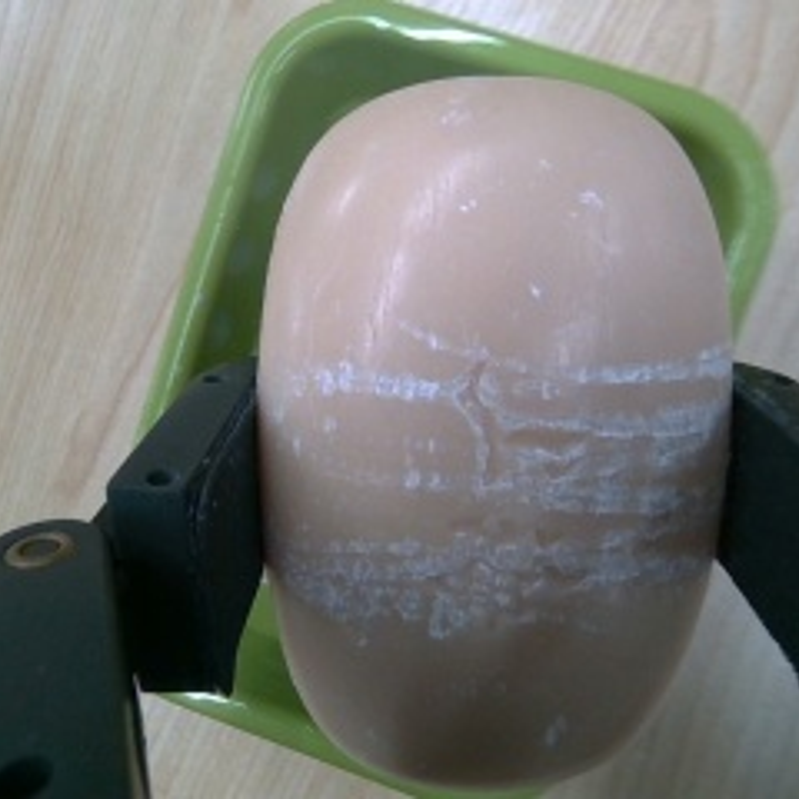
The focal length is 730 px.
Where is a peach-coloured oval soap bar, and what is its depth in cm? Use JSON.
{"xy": [494, 384], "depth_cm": 6.9}
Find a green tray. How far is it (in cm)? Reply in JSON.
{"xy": [361, 48], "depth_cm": 12.3}
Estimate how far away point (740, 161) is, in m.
0.114
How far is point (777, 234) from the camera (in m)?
0.149
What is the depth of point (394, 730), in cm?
7.9
